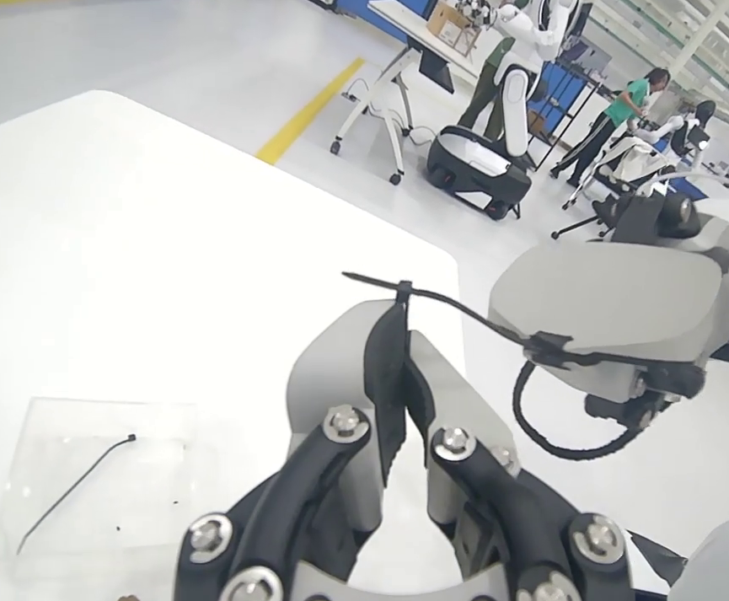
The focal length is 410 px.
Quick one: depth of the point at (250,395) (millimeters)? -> 351 mm
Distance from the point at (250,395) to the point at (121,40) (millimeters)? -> 2959 mm
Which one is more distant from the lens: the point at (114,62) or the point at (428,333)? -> the point at (114,62)
